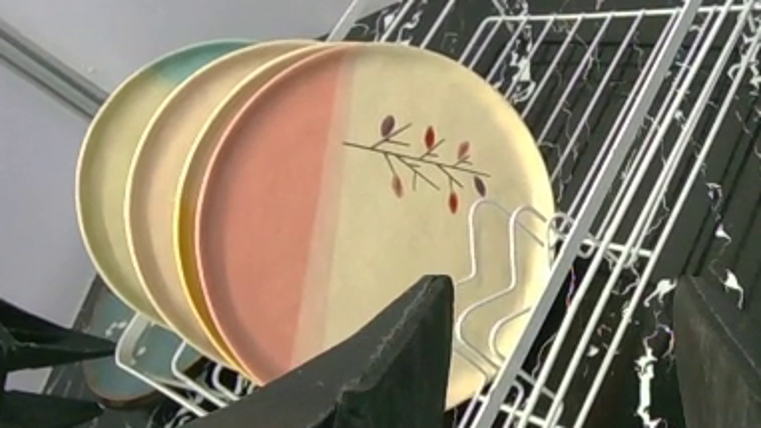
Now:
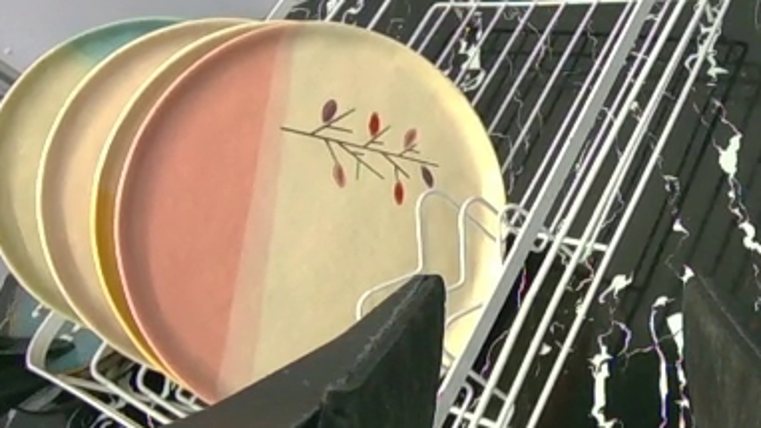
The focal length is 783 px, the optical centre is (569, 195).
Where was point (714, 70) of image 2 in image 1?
[756, 79]
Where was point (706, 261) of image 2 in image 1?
[750, 267]
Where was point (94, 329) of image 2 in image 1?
[175, 329]
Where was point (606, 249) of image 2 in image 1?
[651, 255]
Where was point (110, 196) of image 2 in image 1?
[191, 207]
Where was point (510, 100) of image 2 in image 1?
[560, 110]
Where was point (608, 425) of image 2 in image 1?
[653, 423]
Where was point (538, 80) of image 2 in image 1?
[586, 90]
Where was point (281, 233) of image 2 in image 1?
[345, 241]
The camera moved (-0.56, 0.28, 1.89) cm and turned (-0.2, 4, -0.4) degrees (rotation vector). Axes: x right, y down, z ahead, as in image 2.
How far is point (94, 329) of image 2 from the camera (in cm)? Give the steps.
In image 1: (175, 329)
Lens distortion: small
With the camera's turn undone = (175, 329) rotated by (0.2, -4, 0.4) degrees = (103, 328)
Shift in x = 103 − 94 = 9 px, too small to triangulate
Depth by eye ≈ 39.7 cm
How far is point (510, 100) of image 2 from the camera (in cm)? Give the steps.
In image 1: (560, 110)
Lens distortion: small
With the camera's turn undone = (560, 110) rotated by (0.2, -4, 0.4) degrees = (506, 107)
Shift in y = 107 − 100 = 7 px, too small to triangulate
Depth by eye ≈ 57.1 cm
